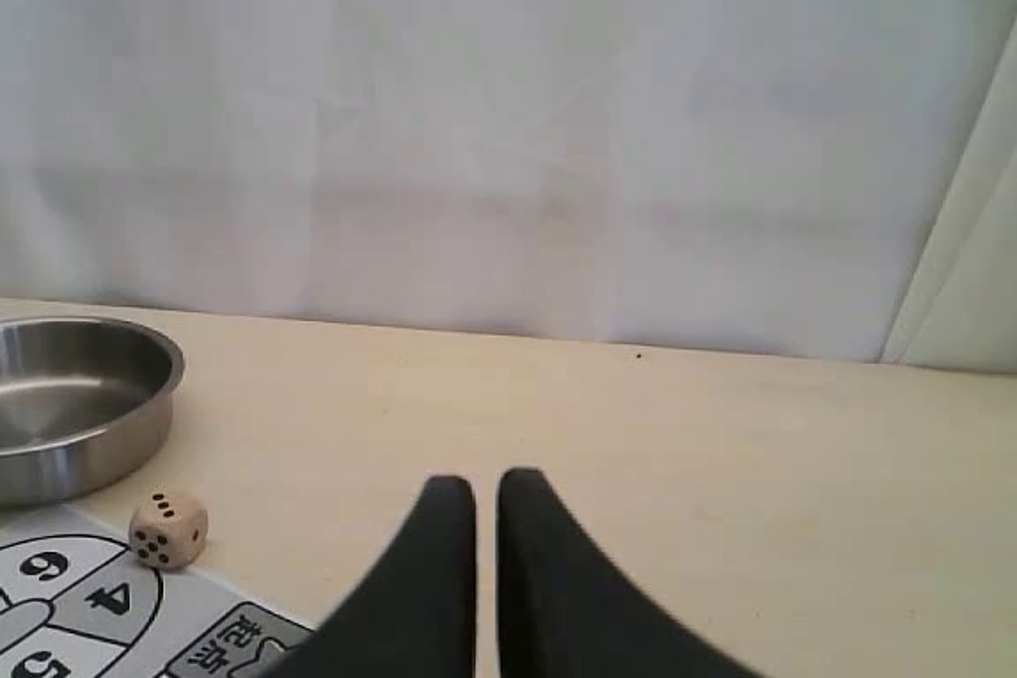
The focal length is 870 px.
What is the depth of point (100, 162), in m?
0.692
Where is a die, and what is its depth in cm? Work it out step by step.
Pixel: (171, 519)
Endpoints: (130, 530), (206, 530)
Size in the image = 206 − 130 = 76 px
True size ≈ 3.6 cm
Distance from the camera = focal length × true size ÷ size in the image = 870 × 3.6 ÷ 76 = 41.2 cm
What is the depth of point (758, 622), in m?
0.428
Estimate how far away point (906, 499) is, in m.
0.533
